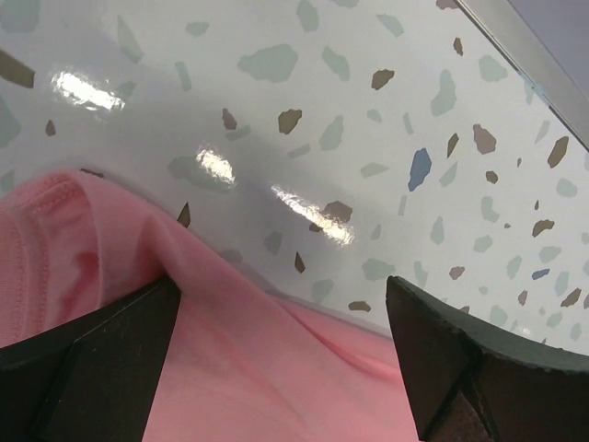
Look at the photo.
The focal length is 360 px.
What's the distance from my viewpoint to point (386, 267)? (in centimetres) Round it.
The range from the camera to point (386, 267) is 19 centimetres.
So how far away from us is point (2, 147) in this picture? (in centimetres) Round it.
From the viewpoint of this photo, point (2, 147) is 12 centimetres away.
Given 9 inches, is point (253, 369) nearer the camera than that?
Yes.
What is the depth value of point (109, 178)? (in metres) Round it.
Point (109, 178) appears at a camera distance of 0.13 metres.
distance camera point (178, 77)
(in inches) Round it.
The distance from the camera to point (178, 77) is 5 inches.
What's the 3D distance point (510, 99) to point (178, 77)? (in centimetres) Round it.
As the crow flies, point (510, 99) to point (178, 77) is 17 centimetres.
